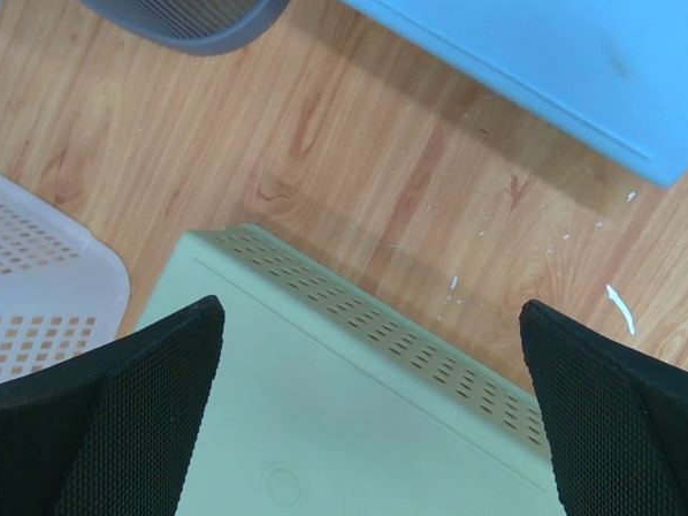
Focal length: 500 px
What advance is still needed to bring the fingertips level with the white basket at (2, 288)? Measure in centimetres. Reply in plain English.
Answer:
Roughly 11.0 centimetres.
How much left-right adjustment before the fingers are lined up with the white basket at (2, 288)? Measure in centimetres. Reply in plain English.
Answer:
Probably 26.0 centimetres to the left.
How far off are the gripper fingertips from the grey bin at (199, 6)? Measure in centimetres. Reply in plain English.
Answer:
Roughly 29.5 centimetres.
